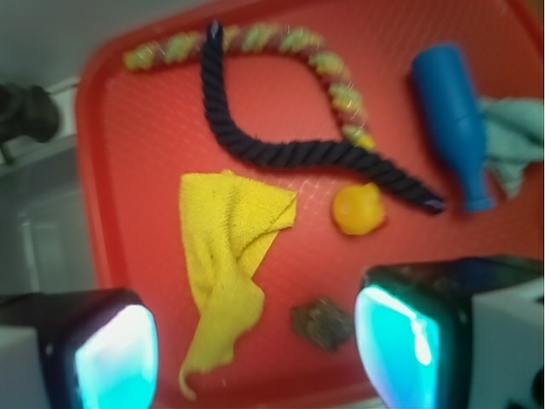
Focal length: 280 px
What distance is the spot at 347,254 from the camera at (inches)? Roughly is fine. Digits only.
7
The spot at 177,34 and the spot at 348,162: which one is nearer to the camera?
spot at 348,162
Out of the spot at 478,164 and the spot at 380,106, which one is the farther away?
spot at 380,106
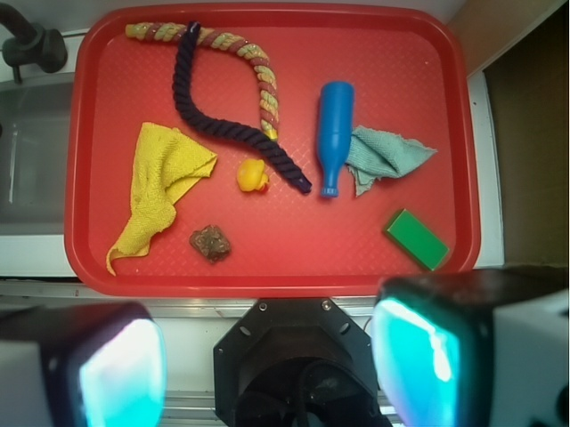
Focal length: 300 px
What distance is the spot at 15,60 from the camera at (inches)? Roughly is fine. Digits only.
11
